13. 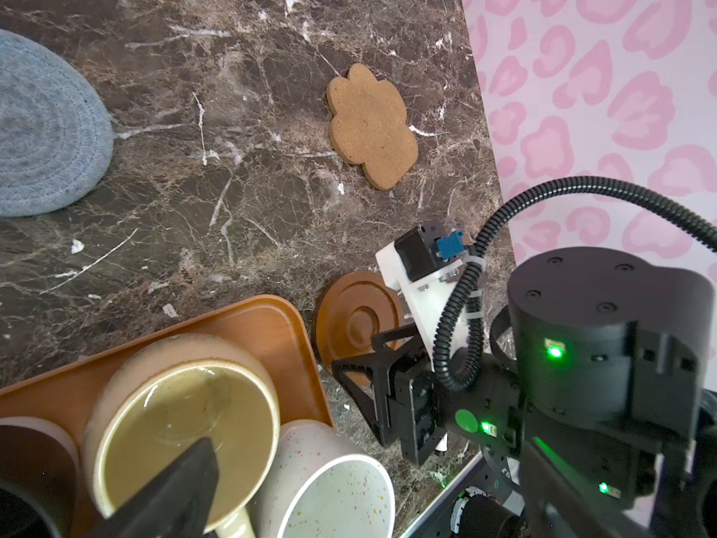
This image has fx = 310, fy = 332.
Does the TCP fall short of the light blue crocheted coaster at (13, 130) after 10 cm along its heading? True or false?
True.
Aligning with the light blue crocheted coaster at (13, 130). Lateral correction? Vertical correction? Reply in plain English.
21 cm to the left and 8 cm up to line up with the light blue crocheted coaster at (13, 130).
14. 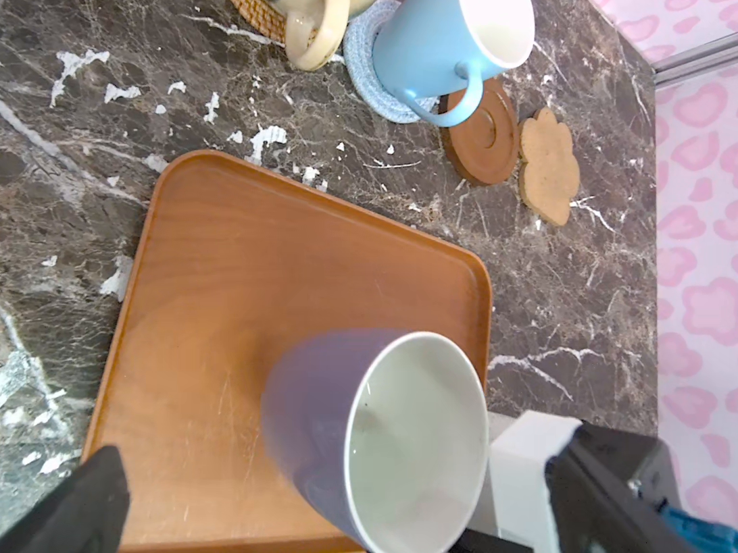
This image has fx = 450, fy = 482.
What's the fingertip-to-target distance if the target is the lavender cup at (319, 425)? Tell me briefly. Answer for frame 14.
Around 11 cm to the lavender cup at (319, 425).
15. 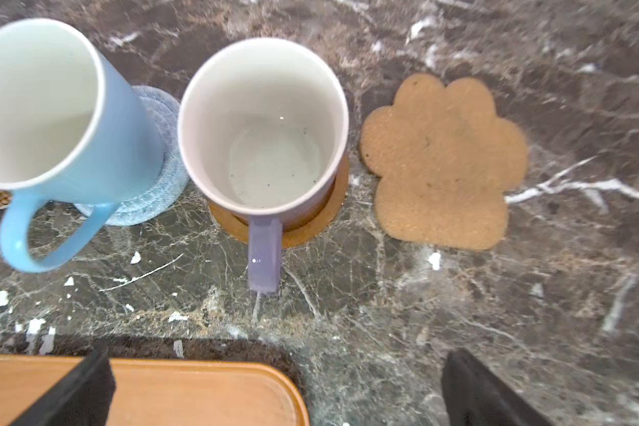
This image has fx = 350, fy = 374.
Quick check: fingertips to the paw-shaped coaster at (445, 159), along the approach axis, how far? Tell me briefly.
17 cm more.
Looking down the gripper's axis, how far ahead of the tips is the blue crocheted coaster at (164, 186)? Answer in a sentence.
The blue crocheted coaster at (164, 186) is 17 cm ahead.
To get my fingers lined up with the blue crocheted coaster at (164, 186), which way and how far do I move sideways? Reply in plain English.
8 cm to the left to line up with the blue crocheted coaster at (164, 186).
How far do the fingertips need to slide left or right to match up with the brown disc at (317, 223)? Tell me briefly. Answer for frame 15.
For the brown disc at (317, 223): 3 cm to the right.
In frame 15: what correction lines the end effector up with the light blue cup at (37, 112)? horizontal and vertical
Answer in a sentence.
Shift it 15 cm to the left and 2 cm up.
